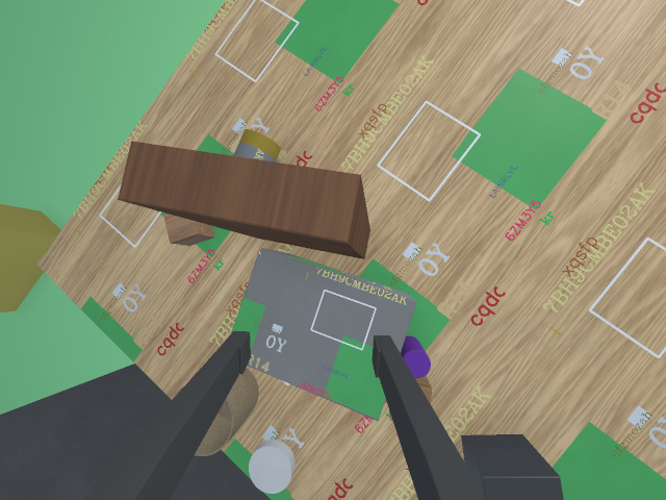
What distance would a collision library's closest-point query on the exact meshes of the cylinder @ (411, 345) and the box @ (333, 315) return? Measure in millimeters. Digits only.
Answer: 8
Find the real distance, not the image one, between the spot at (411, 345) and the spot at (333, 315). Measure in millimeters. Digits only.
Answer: 85
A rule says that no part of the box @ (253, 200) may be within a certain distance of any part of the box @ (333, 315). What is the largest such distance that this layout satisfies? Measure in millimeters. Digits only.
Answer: 10
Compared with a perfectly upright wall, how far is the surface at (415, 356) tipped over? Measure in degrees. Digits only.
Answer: 89
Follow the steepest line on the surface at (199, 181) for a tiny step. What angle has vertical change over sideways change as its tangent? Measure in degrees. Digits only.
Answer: 0
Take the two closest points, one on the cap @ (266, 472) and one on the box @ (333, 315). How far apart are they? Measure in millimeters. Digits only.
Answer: 100
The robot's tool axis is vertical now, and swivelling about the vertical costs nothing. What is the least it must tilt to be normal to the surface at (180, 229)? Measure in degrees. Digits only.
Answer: 0
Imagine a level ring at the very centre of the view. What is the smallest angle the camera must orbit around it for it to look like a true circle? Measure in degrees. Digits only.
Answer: 10
